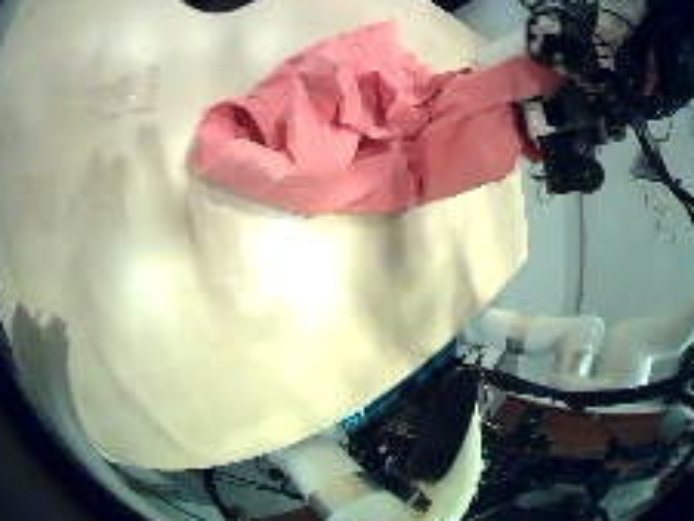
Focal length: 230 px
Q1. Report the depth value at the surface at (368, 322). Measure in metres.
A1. 0.33 metres

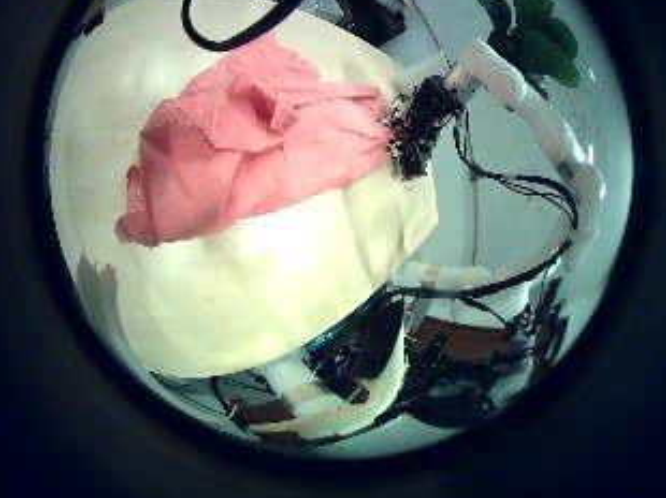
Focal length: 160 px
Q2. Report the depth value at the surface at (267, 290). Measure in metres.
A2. 0.27 metres

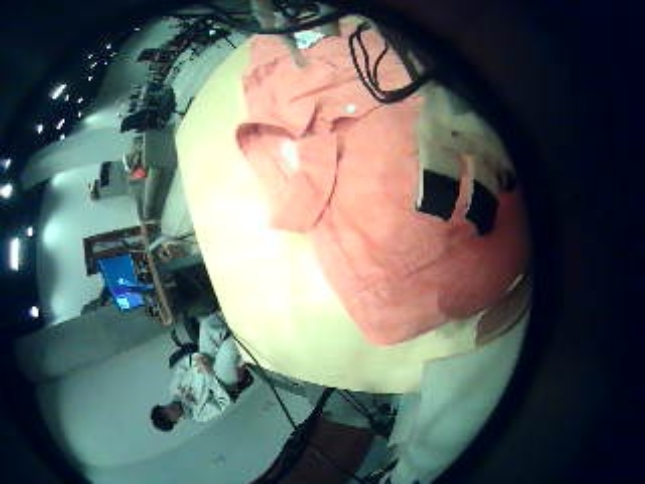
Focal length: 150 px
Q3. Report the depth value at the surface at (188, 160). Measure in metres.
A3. 0.33 metres

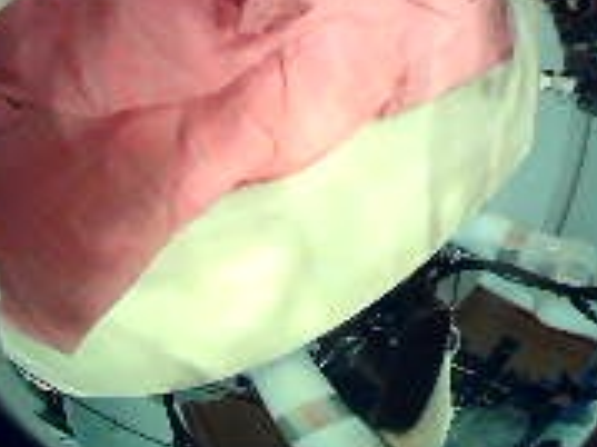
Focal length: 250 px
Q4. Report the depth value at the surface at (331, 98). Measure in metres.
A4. 0.15 metres

